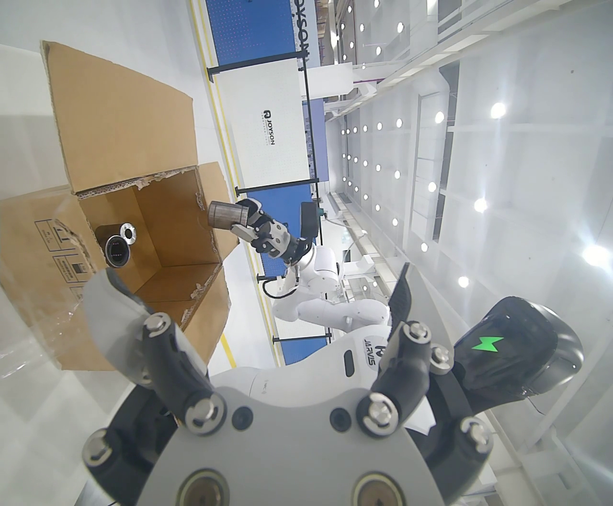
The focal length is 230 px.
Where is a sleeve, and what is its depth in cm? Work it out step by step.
Position in the image: (225, 214)
Edges: (208, 213), (247, 219)
Apparent size = sqrt((247 - 208)^2 + (219 - 213)^2) = 39 px
Actual size: about 7.6 cm
Distance from the camera = focal length * actual size / apparent size = 230 * 7.6 / 39 = 44.8 cm
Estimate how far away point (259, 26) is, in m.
2.203
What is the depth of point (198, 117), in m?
2.165
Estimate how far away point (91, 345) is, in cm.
28.1
